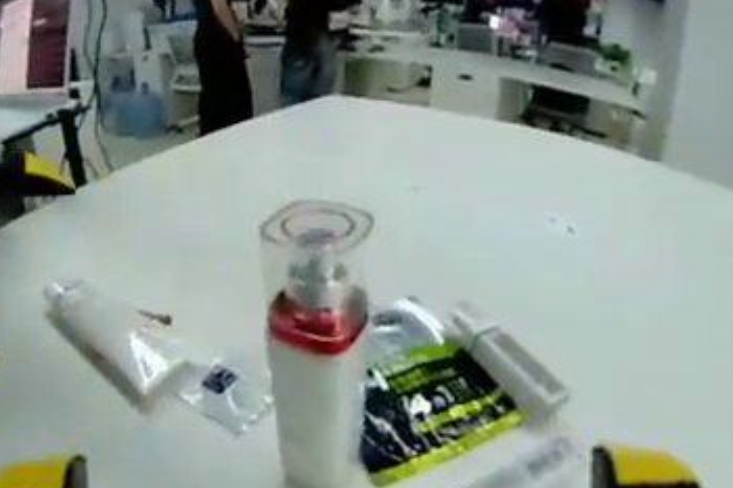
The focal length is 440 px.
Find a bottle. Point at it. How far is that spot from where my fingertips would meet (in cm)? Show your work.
Where the fingertips would meet: pixel (375, 439), depth ~ 12.8 cm
Bottle: pixel (317, 304), depth ~ 17.1 cm
Ahead = object depth - fingertip depth = 17.1 - 12.8 = 4.3 cm
Right of the fingertips ~ -2.0 cm
Down from the fingertips ~ -3.8 cm
Total distance = sqrt(ahead**2 + right**2 + down**2) = sqrt(4.3**2 + (-2.0)**2 + (-3.8)**2) = 6.1 cm
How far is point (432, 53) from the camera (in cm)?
266.3
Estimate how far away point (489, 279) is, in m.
0.42
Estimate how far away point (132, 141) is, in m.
3.27
